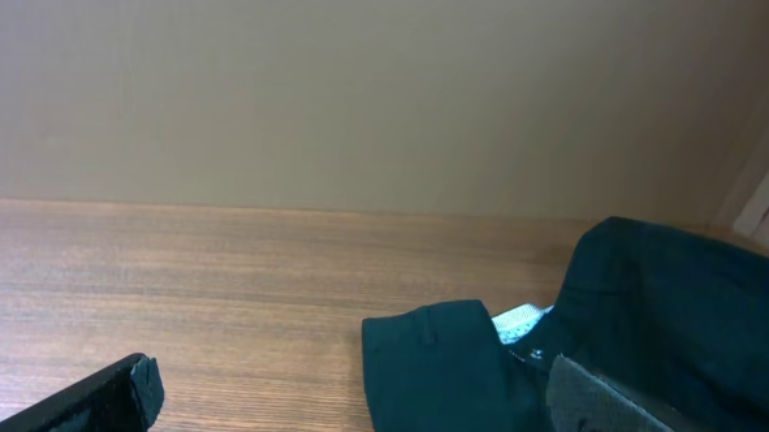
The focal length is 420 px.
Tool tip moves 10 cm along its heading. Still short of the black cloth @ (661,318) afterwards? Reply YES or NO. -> YES
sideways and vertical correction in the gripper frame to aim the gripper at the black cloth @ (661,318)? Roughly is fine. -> To line the gripper up with the black cloth @ (661,318) in its own frame, it should move 0.24 m right and 0.14 m down.
